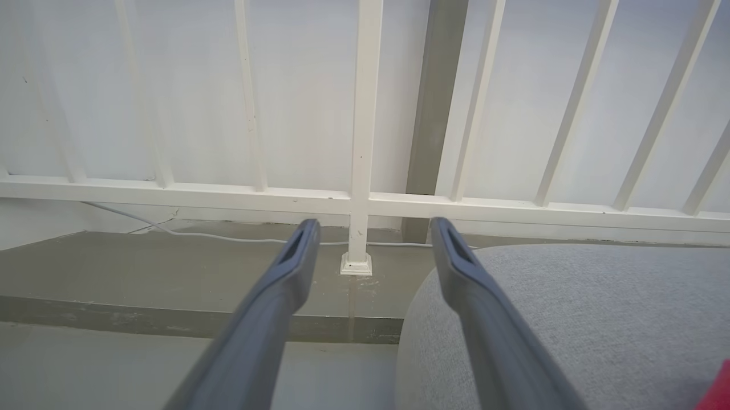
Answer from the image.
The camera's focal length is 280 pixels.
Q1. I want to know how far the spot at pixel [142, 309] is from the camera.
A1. about 51.3 cm

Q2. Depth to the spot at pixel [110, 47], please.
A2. about 64.6 cm

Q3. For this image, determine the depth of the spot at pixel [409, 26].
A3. about 67.1 cm

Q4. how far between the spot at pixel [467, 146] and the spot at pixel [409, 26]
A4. about 36.2 cm

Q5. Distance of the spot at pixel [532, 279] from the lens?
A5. about 24.4 cm

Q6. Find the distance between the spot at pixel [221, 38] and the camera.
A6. about 66.4 cm

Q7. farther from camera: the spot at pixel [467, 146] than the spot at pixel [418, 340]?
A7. yep

